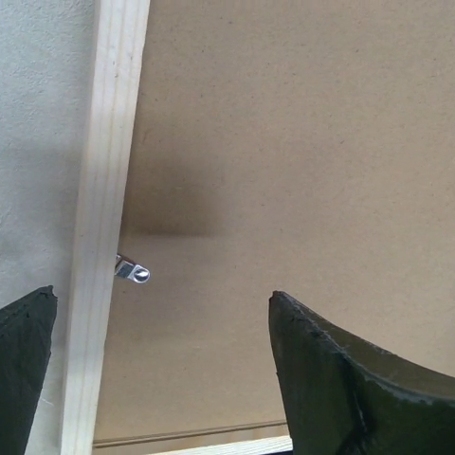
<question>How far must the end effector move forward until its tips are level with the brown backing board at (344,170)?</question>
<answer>Approx. 6.4 cm</answer>
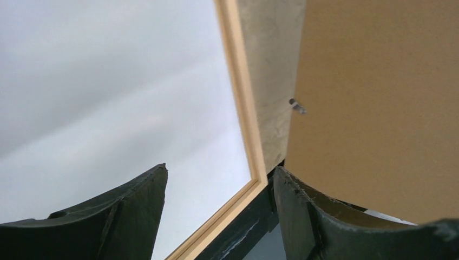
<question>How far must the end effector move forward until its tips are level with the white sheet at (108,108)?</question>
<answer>Approx. 6.8 cm</answer>
